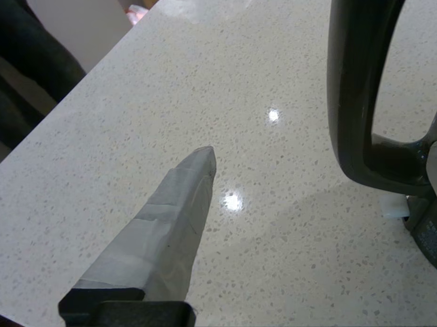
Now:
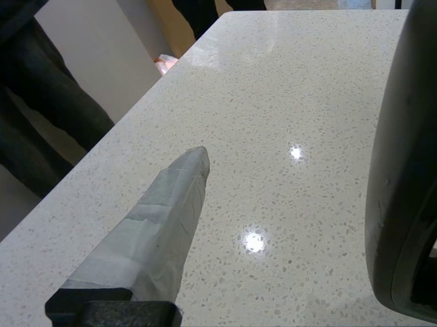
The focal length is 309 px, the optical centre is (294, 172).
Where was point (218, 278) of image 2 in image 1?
[220, 171]
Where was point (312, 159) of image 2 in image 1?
[298, 79]
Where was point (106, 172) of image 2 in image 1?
[105, 93]
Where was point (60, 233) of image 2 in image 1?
[68, 144]
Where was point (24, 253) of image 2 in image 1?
[36, 161]
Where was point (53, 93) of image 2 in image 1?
[18, 36]
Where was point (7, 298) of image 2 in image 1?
[29, 195]
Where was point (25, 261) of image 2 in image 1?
[39, 167]
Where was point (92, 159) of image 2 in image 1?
[89, 83]
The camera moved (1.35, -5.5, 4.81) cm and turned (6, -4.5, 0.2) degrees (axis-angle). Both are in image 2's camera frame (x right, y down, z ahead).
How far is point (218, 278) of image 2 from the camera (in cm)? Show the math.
In image 1: (220, 171)
Lens distortion: small
With the camera's turn undone = (220, 171) rotated by (-6, 4.5, -0.2) degrees = (245, 203)
Shift in y = 203 - 278 = -75 px
Pixels from centre = 203 - 172 = 31 px
Depth = (focal length * move down - pixels from centre * move ahead) / shift = (309 * (-5.5) - 31 * 4.81) / (-75) = (-1699.5 - 149.11) / (-75) = -1848.61 / (-75) = 24.6 cm
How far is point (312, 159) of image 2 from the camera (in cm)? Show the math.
In image 1: (298, 79)
Lens distortion: small
With the camera's turn undone = (298, 79) rotated by (-6, 4.5, -0.2) degrees = (322, 113)
Shift in y = 113 - 159 = -46 px
Pixels from centre = 113 - 172 = -59 px
Depth = (focal length * move down - pixels from centre * move ahead) / shift = (309 * (-5.5) - (-59) * 4.81) / (-46) = (-1699.5 - (-283.79)) / (-46) = -1415.71 / (-46) = 30.8 cm
